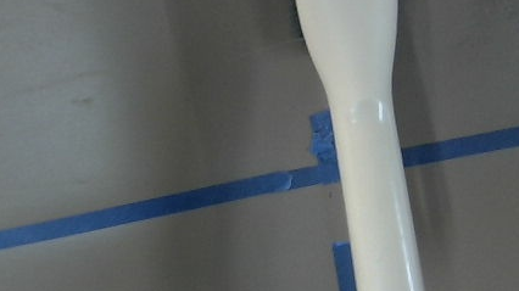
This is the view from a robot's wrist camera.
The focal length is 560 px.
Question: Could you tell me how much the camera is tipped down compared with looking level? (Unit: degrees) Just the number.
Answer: 74

